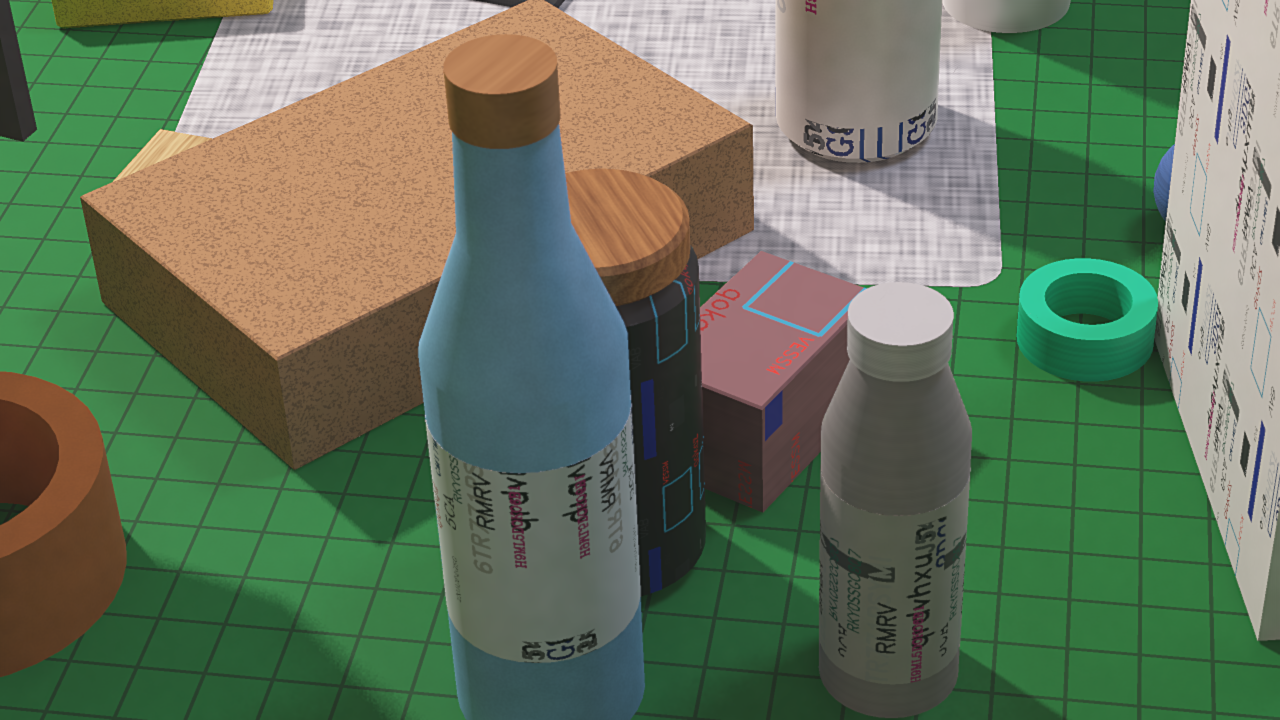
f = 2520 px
If I'm looking through this camera, how far away is the bottle @ (529, 415)? Report lengths in centimetres. Roughly is fine. Reply in plain English.
I'd say 70 cm.
Estimate how far from the lens the box @ (769, 374) is. Report lengths in centimetres. Roughly is fine. Reply in plain English.
It's 85 cm away.
Give the depth of the spot at pixel (1139, 448) relative to the camera. Report lengths in centimetres. Roughly is fine. Reply in plain English.
I'd estimate 89 cm.
Determine whether the spot at pixel (503, 663) or the spot at pixel (654, 112) is closer to the camera. Reply in plain English.
The closer one is the spot at pixel (503, 663).
What depth does the camera see the spot at pixel (1267, 188) at? Report lengths in centimetres. Roughly is fine. Reply in plain English.
Approximately 76 cm.
